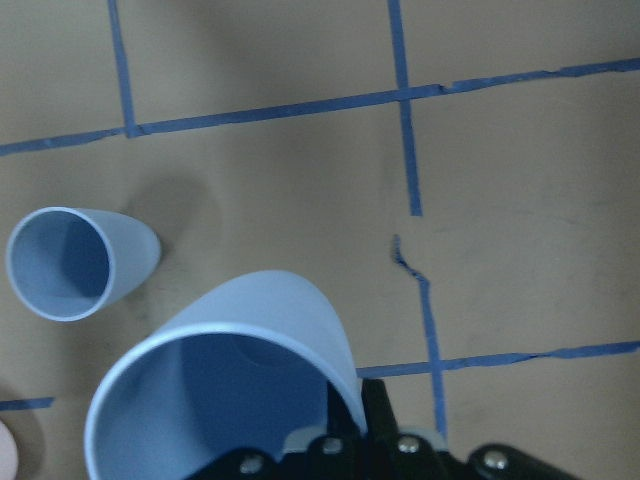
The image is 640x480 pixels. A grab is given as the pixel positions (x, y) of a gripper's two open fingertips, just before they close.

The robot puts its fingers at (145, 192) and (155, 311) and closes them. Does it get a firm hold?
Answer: No

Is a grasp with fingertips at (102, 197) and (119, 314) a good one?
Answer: Yes

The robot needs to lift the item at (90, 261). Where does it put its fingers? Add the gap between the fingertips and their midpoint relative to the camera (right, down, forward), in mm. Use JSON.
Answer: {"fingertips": [[82, 200], [109, 310]], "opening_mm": 90, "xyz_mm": [-183, 16, 368]}

